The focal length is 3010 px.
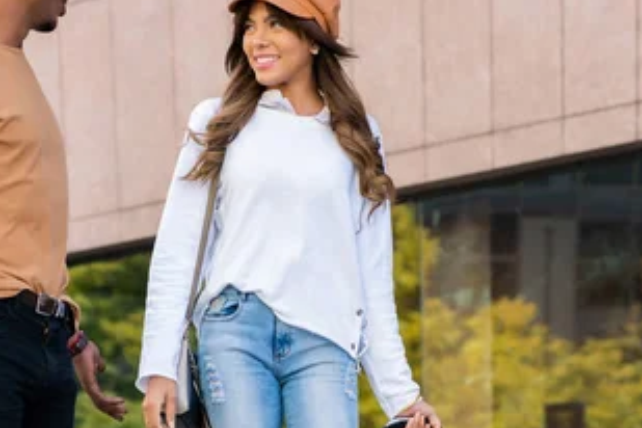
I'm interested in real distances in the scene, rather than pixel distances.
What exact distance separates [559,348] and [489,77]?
1.60 meters

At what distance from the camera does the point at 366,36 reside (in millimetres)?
16854

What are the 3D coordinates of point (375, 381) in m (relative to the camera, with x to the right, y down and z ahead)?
(0.13, 0.42, 7.50)

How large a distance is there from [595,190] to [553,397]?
1334 millimetres

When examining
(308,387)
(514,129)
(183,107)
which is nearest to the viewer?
(308,387)

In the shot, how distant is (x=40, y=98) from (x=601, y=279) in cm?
899

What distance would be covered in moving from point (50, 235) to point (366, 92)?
9.68 m

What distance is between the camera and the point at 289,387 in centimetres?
714

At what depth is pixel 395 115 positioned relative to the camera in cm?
1665

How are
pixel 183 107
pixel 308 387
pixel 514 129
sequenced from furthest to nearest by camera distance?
pixel 183 107
pixel 514 129
pixel 308 387

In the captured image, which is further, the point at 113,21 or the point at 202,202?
the point at 113,21

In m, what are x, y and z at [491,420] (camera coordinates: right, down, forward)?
(0.95, 1.16, 16.78)

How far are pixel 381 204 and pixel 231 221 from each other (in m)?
0.42

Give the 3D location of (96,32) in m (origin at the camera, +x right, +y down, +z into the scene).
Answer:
(-1.46, -1.18, 19.59)

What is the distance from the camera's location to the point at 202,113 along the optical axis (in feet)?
24.1

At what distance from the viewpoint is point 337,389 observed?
7.12 metres

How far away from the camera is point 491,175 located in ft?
53.3

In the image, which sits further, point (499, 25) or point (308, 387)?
point (499, 25)

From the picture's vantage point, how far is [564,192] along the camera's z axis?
15981 mm

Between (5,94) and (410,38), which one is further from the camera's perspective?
(410,38)

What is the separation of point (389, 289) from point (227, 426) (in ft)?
2.36

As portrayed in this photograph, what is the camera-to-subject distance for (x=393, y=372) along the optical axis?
7.47 meters

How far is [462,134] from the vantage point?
16.2 metres
